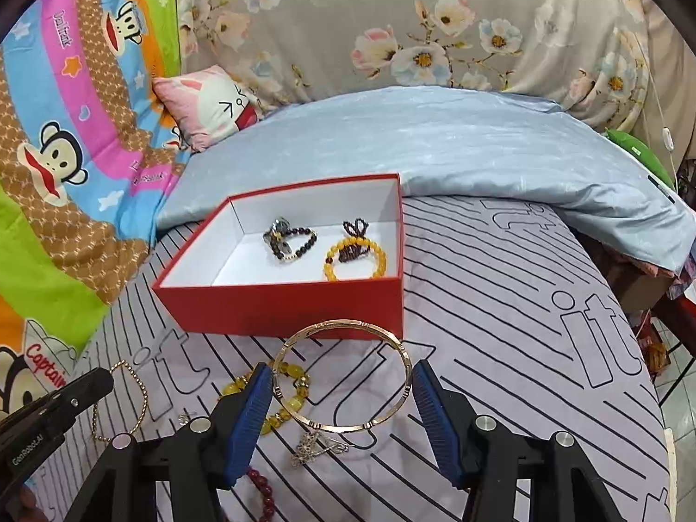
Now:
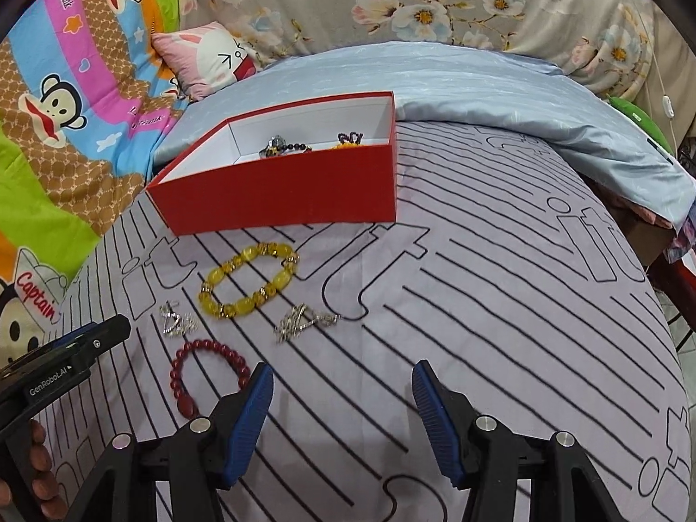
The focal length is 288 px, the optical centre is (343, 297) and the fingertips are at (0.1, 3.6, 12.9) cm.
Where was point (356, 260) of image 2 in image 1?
[365, 385]
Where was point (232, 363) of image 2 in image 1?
[255, 482]
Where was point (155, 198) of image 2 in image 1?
[161, 299]
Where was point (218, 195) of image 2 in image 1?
[226, 308]
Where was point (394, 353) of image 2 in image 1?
[400, 480]
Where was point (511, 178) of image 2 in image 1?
[517, 272]
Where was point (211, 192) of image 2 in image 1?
[219, 304]
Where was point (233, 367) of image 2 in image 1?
[256, 485]
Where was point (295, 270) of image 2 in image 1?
[307, 394]
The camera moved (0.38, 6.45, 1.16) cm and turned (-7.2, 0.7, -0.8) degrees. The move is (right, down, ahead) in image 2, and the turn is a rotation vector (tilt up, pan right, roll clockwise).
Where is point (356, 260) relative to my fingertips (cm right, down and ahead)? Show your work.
In image 1: (365, 385)
Lens distortion: small
With the camera's turn undone = (365, 385) rotated by (7.2, -0.7, 0.8) degrees = (360, 347)
Shift in y = 347 - 260 = 87 px
Pixels from centre = 347 - 297 = 50 px
Depth = (focal length × move down - pixels from centre × move ahead) / shift = (288 × 6.45 - 50 × 1.16) / 87 = (1857.6 - 58) / 87 = 1799.6 / 87 = 20.7 cm
Right of the camera = (x - centre x) × depth / focal length = (356 - 343) × 20.7 / 288 = 0.9 cm
Down from the camera = (y - centre y) × depth / focal length = (260 - 297) × 20.7 / 288 = -2.7 cm
Offset = (right, down, depth) - fingertips = (0.9, -2.7, 20.7) - (0.1, 3.6, 12.9) = (0.8, -6.3, 7.8) cm
Would closing now pinch that exact spot? no
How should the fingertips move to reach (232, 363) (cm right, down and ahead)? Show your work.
In image 1: (255, 482)
Lens distortion: too large to triangulate
Depth by eye ≈ 16.5 cm
Right of the camera ≈ -6.8 cm
Down from the camera ≈ 4.0 cm
Offset = (right, down, depth) - fingertips = (-6.8, 4.0, 16.5) - (0.1, 3.6, 12.9) = (-6.9, 0.4, 3.6) cm
Would closing now pinch that exact spot? no
